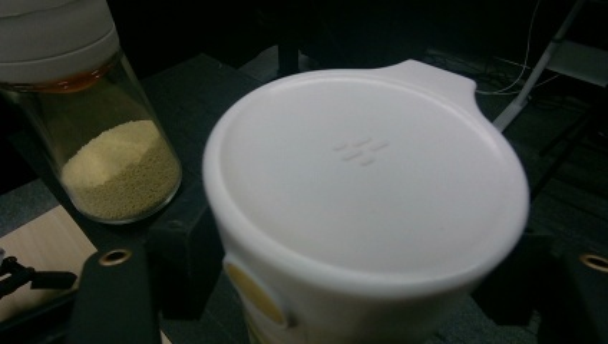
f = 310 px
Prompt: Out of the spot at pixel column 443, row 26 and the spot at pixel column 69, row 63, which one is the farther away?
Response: spot at pixel column 443, row 26

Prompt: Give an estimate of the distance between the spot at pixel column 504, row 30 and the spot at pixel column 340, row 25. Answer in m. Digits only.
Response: 1.16

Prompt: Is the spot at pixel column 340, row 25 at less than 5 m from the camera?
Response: yes

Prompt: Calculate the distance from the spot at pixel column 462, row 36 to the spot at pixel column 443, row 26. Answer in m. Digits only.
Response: 0.16

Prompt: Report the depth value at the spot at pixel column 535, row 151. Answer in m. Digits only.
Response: 1.81

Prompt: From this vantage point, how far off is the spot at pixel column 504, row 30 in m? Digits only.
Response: 2.13

